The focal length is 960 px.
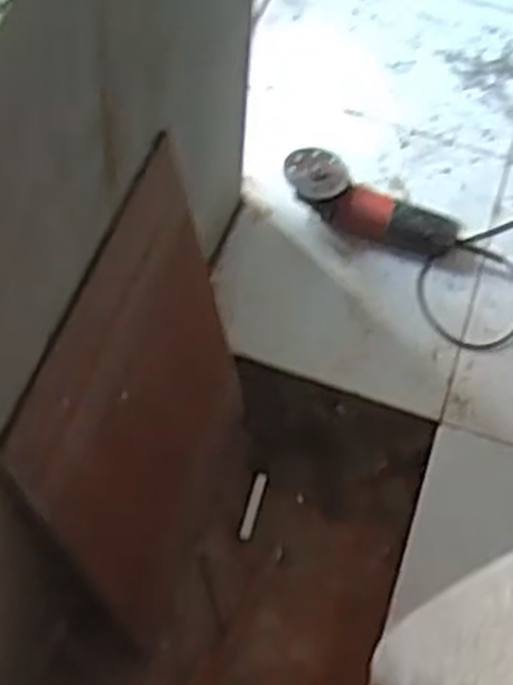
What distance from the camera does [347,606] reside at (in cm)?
119.2

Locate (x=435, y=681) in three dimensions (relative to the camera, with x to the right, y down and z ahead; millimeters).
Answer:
(116, 218, 637)

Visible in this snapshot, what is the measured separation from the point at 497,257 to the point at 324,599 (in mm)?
579

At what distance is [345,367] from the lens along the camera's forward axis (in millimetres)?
1336

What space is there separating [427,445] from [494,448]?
88 millimetres

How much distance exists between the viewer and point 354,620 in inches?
46.69

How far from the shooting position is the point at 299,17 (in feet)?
5.77

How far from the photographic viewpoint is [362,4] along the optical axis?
1771 mm

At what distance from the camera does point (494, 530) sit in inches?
50.05

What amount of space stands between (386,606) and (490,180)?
0.72 m

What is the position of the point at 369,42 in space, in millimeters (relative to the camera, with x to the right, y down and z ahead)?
(205, -545, 1717)

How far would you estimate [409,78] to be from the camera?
1.67 meters

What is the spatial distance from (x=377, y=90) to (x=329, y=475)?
0.70m

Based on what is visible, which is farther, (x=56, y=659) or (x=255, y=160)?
(x=255, y=160)

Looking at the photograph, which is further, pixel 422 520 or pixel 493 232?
pixel 493 232

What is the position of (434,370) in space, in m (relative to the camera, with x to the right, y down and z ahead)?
(0.247, 0.038, 1.335)

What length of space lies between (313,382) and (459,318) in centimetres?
23.6

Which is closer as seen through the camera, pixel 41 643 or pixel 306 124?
pixel 41 643

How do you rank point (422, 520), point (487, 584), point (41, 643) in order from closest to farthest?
point (487, 584)
point (41, 643)
point (422, 520)

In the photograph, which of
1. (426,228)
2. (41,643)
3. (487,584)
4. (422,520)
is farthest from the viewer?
(426,228)

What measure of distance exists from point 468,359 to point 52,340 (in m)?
0.71

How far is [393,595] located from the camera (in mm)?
1212

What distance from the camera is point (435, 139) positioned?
62.29 inches
